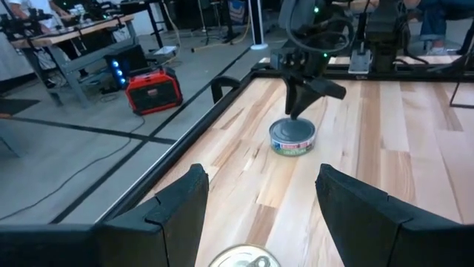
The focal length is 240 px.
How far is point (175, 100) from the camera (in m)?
2.680
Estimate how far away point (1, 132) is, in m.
2.507
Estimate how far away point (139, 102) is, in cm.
260.7
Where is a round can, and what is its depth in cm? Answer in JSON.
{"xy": [292, 132], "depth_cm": 46.1}
